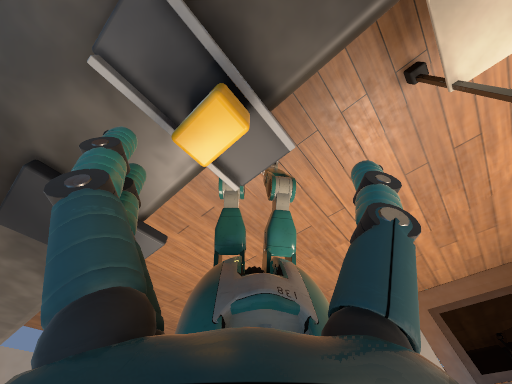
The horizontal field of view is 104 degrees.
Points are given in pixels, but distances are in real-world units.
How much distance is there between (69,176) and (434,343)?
114.95 inches

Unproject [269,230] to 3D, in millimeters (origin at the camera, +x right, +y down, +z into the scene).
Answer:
(49, 138, 719)

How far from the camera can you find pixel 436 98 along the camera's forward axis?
1.022 metres

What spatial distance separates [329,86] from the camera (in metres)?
0.979

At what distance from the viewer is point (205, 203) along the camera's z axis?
1400 mm

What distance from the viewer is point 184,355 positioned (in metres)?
0.031

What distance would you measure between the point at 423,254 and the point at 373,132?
4.644ft

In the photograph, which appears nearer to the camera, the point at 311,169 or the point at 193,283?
the point at 311,169

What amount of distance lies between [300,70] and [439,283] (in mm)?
2939

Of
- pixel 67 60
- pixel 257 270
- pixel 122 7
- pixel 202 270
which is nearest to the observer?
pixel 122 7

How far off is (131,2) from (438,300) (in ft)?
9.889

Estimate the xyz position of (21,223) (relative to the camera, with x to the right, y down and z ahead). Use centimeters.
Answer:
(-24.2, 3.2, 20.6)

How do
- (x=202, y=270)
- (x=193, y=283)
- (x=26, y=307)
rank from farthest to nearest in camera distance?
(x=193, y=283), (x=202, y=270), (x=26, y=307)

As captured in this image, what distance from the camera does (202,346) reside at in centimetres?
3.2

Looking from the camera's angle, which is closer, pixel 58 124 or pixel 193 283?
pixel 58 124

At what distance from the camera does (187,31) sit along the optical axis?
4.71 inches

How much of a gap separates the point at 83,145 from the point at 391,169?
150.9 centimetres

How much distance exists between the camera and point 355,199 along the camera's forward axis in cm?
11.6

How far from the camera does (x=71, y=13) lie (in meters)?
0.123

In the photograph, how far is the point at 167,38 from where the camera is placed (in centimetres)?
12.1

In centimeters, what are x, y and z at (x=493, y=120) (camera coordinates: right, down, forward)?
(130.0, -39.1, 109.6)

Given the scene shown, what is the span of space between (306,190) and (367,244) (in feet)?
4.323

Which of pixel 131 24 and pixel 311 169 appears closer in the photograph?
pixel 131 24
